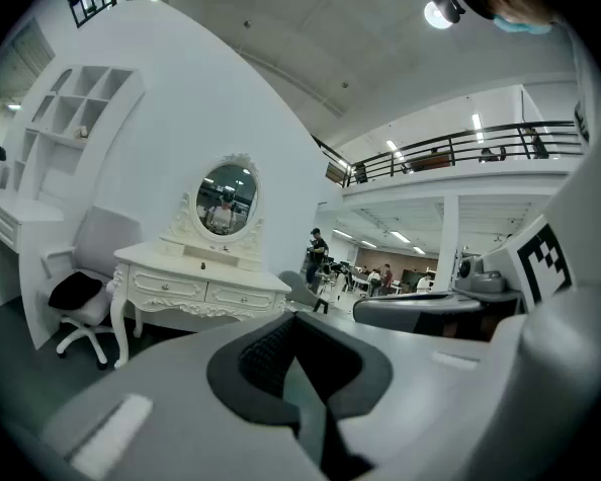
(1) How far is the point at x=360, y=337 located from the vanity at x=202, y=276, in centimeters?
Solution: Just about 80.9 centimeters.
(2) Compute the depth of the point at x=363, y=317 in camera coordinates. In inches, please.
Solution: Estimated at 4.7 inches.
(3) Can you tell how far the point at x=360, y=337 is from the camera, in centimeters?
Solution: Roughly 5.7 centimeters from the viewpoint.
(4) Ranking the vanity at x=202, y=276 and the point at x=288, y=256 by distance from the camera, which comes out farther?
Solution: I think the point at x=288, y=256.
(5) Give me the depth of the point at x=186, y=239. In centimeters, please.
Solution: Roughly 91.6 centimeters from the viewpoint.
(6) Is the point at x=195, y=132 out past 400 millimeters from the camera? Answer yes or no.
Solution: Yes
